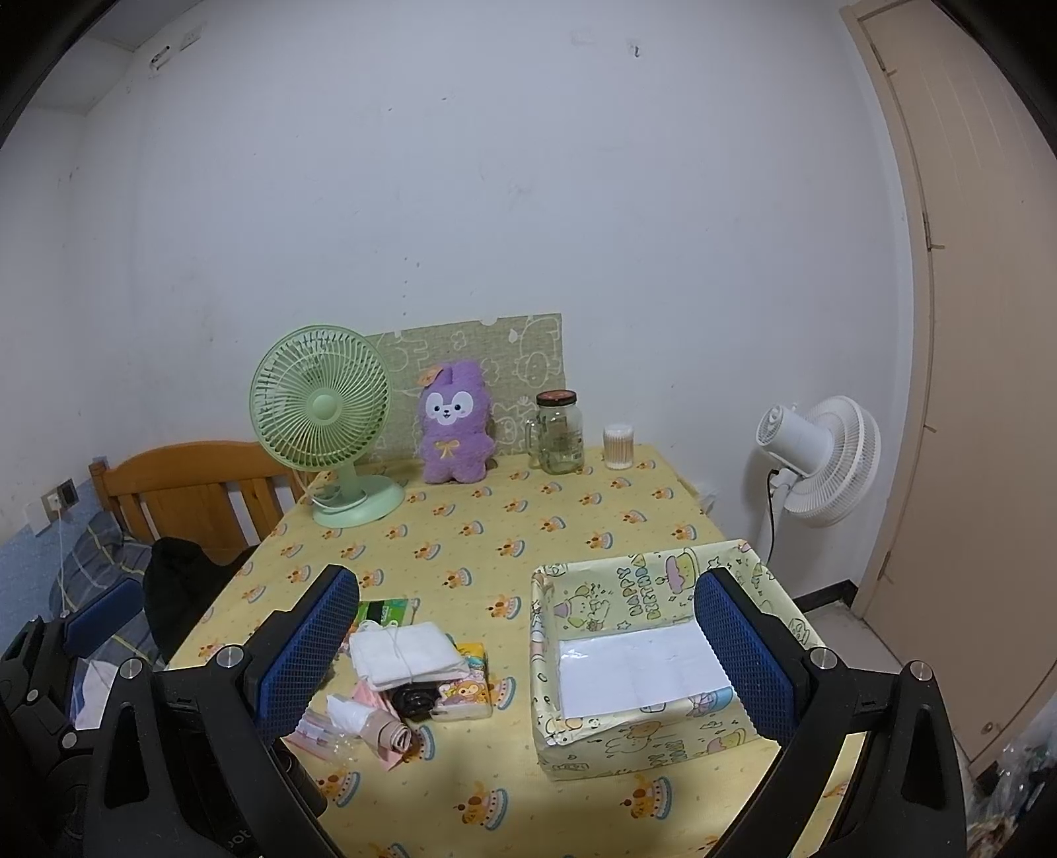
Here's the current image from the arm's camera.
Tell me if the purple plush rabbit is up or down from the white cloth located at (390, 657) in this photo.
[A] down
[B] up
B
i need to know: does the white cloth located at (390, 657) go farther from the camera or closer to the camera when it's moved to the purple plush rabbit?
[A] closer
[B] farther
B
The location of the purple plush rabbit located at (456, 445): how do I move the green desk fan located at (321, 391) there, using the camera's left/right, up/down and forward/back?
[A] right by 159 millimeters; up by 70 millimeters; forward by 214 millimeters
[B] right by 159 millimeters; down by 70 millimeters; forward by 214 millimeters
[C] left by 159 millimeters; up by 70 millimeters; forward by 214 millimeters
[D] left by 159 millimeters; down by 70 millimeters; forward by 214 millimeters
B
